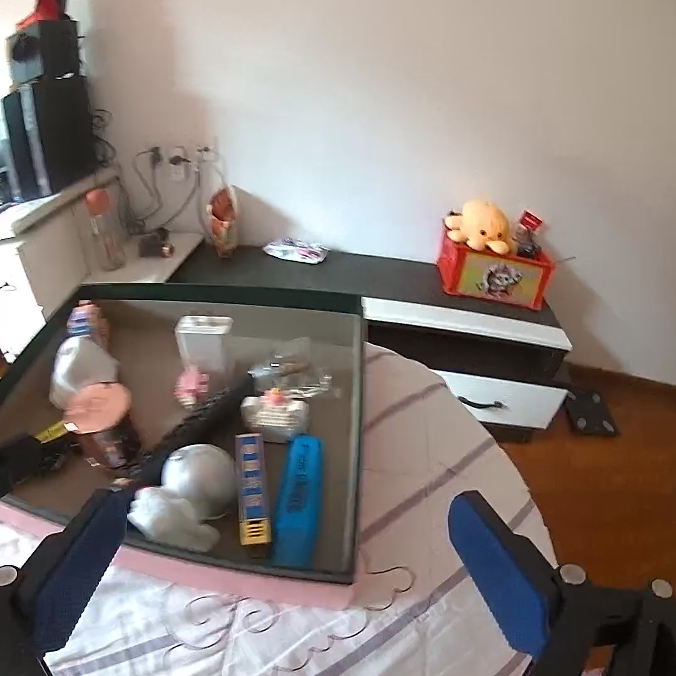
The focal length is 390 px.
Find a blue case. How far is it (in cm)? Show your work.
Position in the image: (302, 501)
Opposite edges: (276, 498), (322, 505)
Apparent size = √((322 - 276)² + (505 - 498)²) = 47 px
Real size ≈ 2.7 cm
Depth = focal length · real size / apparent size = 390 · 2.7 / 47 = 22.4 cm
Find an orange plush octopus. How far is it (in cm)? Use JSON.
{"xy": [483, 226], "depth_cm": 88.4}
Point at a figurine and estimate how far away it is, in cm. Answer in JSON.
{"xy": [176, 514], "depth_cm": 18.4}
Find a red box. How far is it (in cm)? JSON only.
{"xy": [496, 279], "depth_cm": 96.3}
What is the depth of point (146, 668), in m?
0.161
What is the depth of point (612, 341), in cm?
118.7
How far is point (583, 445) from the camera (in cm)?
110.3
